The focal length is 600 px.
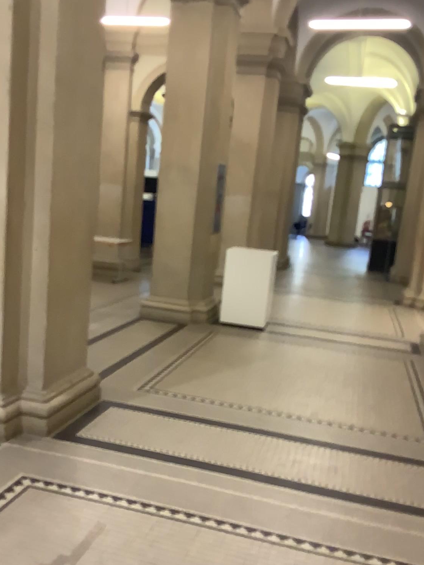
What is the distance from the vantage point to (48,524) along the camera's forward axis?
279cm

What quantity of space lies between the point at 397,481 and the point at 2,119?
321 cm

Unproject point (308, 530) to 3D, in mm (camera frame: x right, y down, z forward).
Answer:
(486, 1250, 2990)

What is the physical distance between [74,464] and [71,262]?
4.66ft

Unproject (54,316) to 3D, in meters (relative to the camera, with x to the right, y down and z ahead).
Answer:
(-1.06, 0.23, 3.98)

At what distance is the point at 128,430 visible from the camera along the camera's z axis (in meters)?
4.01

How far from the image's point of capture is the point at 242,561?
8.76ft

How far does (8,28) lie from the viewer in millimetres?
3478

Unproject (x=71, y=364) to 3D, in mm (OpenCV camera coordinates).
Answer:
(-1013, 595, 4275)

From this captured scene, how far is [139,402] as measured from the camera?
4.55 m

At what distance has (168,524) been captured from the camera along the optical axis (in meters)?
2.90

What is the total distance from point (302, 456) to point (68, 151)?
2518 mm

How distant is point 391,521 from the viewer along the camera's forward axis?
315cm

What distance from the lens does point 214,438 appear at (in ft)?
13.2

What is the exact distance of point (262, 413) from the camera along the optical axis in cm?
454
